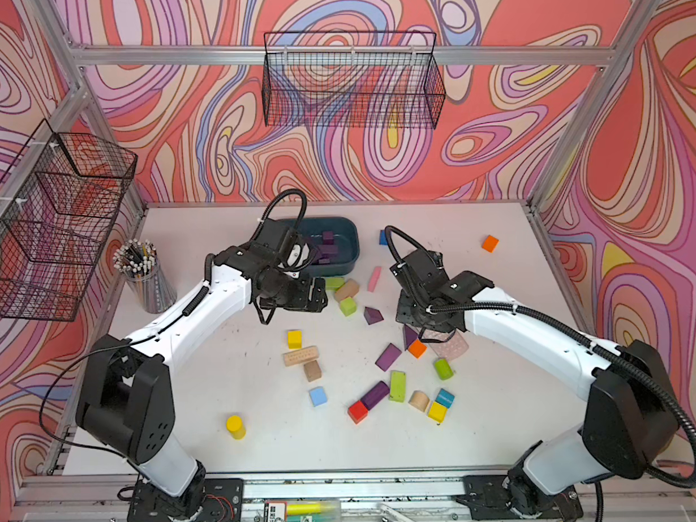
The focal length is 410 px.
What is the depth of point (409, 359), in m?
0.926
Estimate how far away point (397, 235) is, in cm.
75.8
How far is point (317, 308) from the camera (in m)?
0.757
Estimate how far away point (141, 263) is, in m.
0.871
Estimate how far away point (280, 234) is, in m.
0.682
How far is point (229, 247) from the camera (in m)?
0.636
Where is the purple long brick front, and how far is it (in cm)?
(380, 389), 86.1 cm
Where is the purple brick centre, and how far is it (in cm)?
(391, 354), 92.6 cm
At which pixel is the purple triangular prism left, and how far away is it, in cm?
(372, 316), 96.5 cm
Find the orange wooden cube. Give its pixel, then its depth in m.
(489, 243), 1.116 m
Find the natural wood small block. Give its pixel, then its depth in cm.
(313, 371), 88.4 cm
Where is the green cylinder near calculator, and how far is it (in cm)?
(442, 366), 89.2 cm
